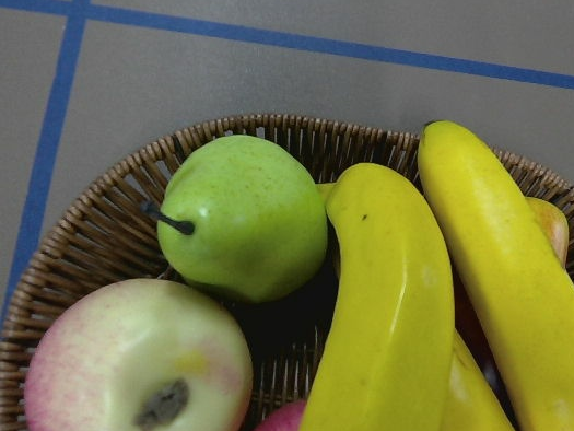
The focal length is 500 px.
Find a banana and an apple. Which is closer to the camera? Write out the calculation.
Banana: at (373, 416), depth ≈ 13.8 cm
Apple: at (139, 384), depth ≈ 17.2 cm
Compare the depths: 13.8 < 17.2
Closer: banana
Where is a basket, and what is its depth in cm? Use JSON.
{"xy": [103, 242], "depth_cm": 22.8}
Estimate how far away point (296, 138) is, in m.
0.252
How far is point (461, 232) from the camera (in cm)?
19.4
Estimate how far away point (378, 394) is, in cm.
14.0
